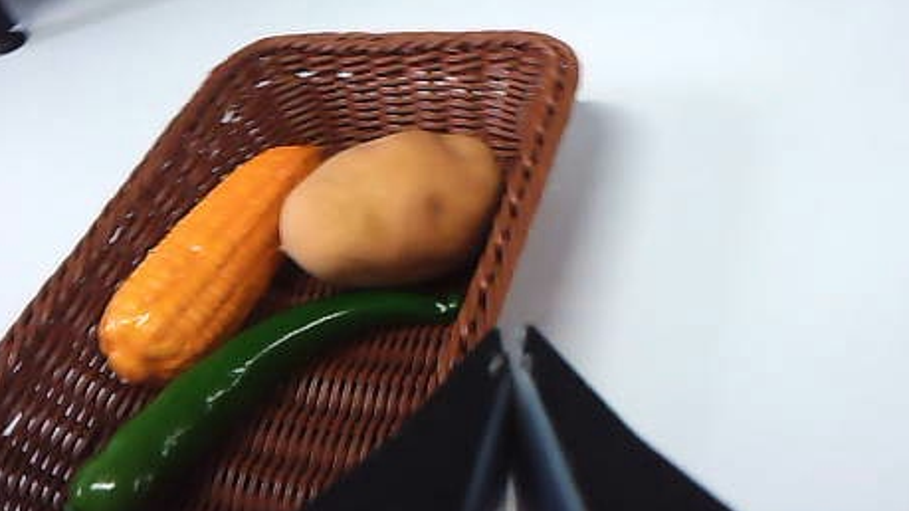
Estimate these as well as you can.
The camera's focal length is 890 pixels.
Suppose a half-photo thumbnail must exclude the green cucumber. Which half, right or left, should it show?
right

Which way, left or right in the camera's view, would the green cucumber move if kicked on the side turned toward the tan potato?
left

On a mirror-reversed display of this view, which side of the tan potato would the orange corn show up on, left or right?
right

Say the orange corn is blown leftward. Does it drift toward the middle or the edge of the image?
the edge

